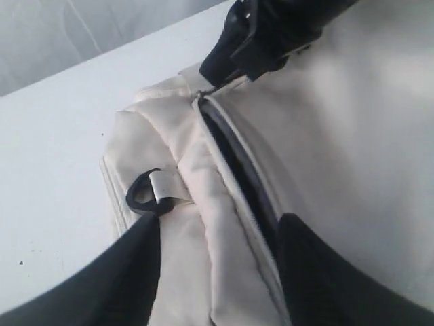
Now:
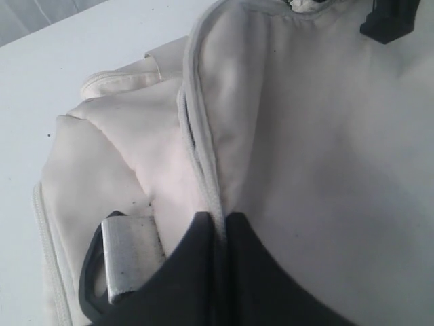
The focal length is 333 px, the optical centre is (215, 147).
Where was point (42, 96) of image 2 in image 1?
[93, 106]
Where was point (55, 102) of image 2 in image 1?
[104, 111]
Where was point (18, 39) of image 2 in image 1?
[74, 63]
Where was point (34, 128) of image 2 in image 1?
[87, 131]
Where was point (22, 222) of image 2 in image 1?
[75, 203]
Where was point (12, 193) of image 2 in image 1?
[68, 181]
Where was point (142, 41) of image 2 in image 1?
[176, 62]
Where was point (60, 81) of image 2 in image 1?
[108, 94]
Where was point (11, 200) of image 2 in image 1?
[67, 186]
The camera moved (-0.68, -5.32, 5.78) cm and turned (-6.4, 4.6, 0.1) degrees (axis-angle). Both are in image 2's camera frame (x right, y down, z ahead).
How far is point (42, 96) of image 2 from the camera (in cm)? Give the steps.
Same point in image 1: (93, 106)
Lens distortion: small
With the camera's turn undone = (93, 106) rotated by (6.4, -4.6, -0.1) degrees = (59, 66)
Disparity in y = 66 - 96 = -30 px
Pixels from centre = 66 - 147 = -81 px
Depth = (focal length * move down - pixels from centre * move ahead) / disparity = (333 * (-5.32) - (-81) * 5.78) / (-30) = (-1771.56 - (-468.18)) / (-30) = -1303.38 / (-30) = 43.4 cm
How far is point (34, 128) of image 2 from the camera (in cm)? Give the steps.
Same point in image 1: (87, 131)
Lens distortion: small
With the camera's turn undone = (87, 131) rotated by (6.4, -4.6, -0.1) degrees = (53, 92)
Disparity in y = 92 - 128 = -36 px
Pixels from centre = 92 - 147 = -55 px
Depth = (focal length * move down - pixels from centre * move ahead) / disparity = (333 * (-5.32) - (-55) * 5.78) / (-36) = (-1771.56 - (-317.9)) / (-36) = -1453.66 / (-36) = 40.4 cm
